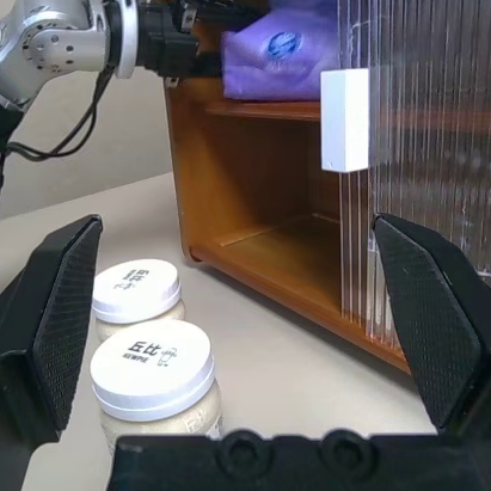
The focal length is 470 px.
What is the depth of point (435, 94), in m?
0.21
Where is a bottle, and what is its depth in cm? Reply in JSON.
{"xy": [153, 372], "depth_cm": 19.2}
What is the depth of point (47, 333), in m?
0.07
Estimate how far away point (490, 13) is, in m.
0.18
